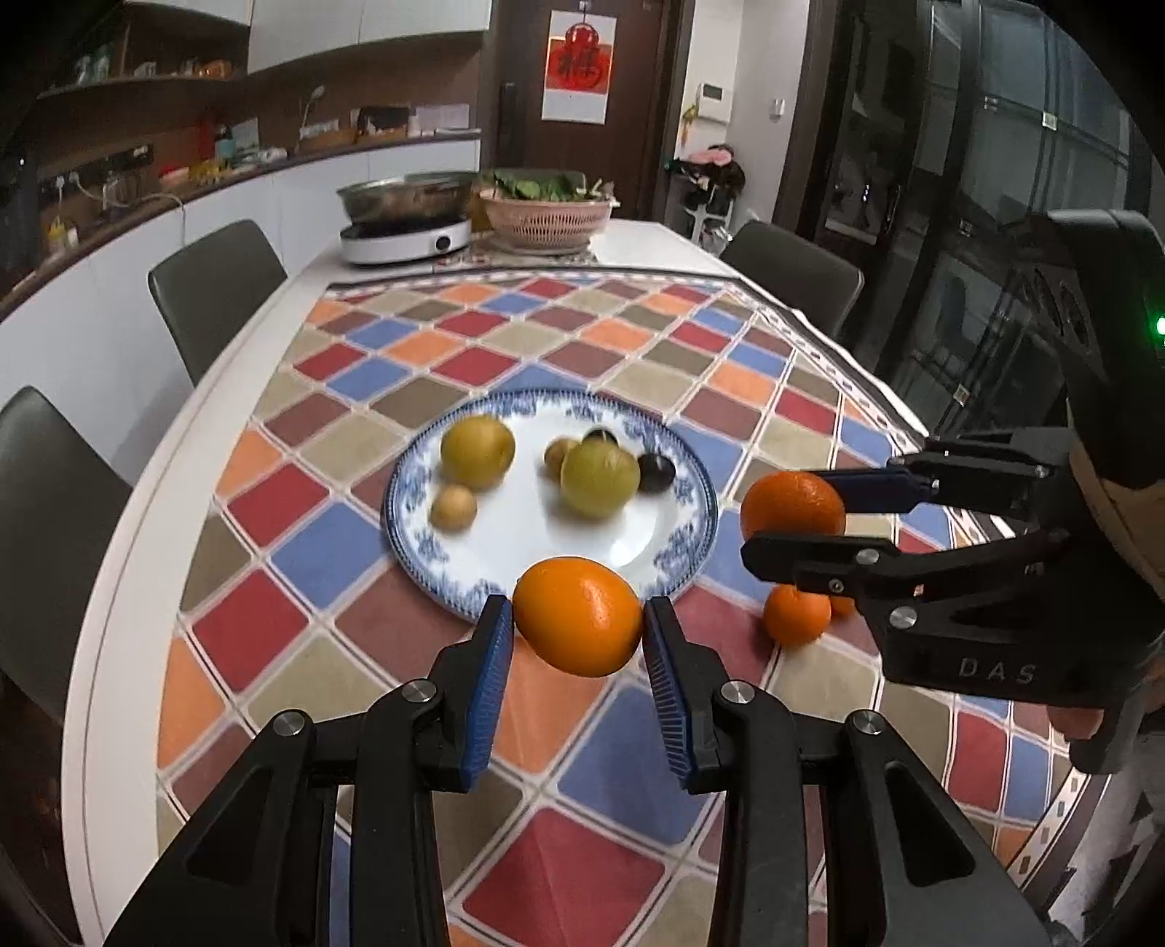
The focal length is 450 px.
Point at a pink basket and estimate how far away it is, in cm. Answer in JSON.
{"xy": [528, 225], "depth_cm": 64.1}
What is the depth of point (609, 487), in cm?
26.4
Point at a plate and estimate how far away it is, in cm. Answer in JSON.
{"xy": [657, 540], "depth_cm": 27.5}
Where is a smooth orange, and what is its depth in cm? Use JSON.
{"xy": [576, 610], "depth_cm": 10.6}
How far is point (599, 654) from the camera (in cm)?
10.5
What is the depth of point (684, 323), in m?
0.537
